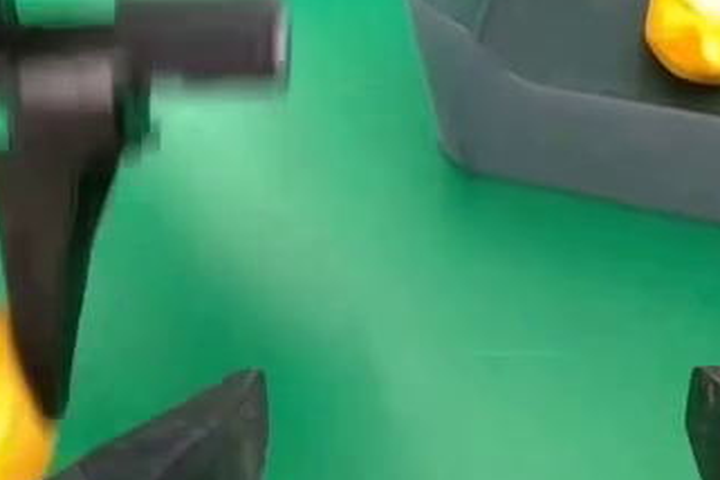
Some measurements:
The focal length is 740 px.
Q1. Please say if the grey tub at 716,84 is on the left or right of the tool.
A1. Right.

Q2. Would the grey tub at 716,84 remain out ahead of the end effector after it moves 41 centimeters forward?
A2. No.

